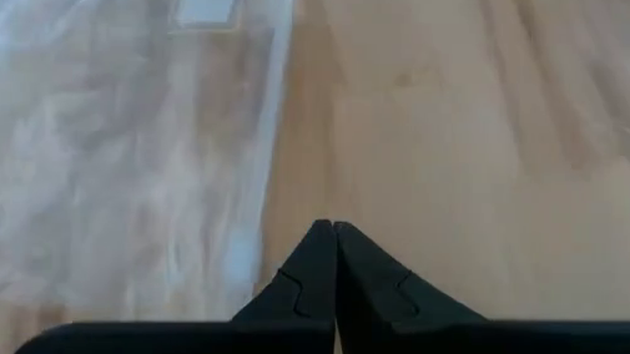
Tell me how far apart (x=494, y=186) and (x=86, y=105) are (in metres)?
0.14

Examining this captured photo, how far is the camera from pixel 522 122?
0.13m

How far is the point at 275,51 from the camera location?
147mm

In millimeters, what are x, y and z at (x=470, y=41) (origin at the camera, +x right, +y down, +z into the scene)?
(55, -48, 145)

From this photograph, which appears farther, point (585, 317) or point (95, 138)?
point (95, 138)

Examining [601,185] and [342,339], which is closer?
[342,339]

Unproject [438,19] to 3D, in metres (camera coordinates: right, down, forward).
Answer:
(0.045, -0.058, 0.150)

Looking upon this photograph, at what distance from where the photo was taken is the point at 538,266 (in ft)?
0.38

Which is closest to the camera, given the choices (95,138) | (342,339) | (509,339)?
(509,339)

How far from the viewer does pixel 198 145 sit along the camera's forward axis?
5.26 inches

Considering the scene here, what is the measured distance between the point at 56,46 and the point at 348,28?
117 mm

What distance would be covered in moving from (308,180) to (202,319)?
0.171ft

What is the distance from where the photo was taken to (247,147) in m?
0.13

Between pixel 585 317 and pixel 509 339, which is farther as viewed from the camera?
pixel 585 317

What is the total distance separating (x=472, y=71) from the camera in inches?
5.51

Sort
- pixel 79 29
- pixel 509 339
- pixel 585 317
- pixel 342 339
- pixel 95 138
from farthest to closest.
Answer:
pixel 79 29
pixel 95 138
pixel 585 317
pixel 342 339
pixel 509 339

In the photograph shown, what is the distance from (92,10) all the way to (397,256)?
156 mm

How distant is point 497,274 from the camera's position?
11.6 centimetres

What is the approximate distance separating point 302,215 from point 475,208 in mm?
52

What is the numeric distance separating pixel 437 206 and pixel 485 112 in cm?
3.7

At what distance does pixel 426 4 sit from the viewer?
0.15 meters

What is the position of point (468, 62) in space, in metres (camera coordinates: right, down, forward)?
(0.053, -0.039, 0.141)

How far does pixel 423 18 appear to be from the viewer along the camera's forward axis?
150 millimetres
